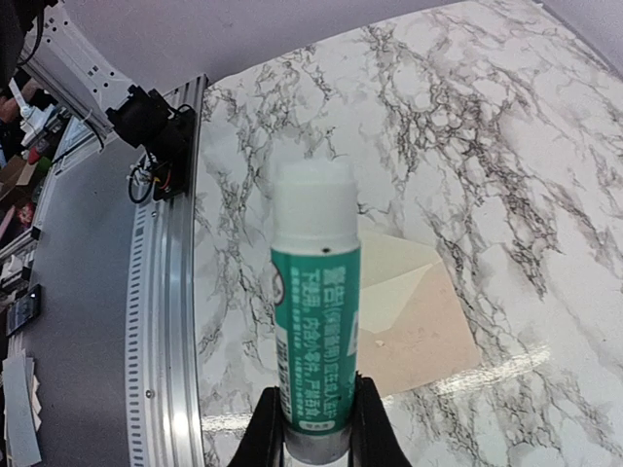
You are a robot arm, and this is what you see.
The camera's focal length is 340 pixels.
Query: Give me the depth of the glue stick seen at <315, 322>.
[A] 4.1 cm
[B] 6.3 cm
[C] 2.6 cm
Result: B
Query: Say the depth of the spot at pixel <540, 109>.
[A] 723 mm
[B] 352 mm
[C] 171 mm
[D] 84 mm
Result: B
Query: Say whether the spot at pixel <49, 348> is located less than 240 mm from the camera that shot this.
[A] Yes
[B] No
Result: B
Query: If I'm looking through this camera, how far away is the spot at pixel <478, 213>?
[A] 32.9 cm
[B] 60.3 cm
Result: A
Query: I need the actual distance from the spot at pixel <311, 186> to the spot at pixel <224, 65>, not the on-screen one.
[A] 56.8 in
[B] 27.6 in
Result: B
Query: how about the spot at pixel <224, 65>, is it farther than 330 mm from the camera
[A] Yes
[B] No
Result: A
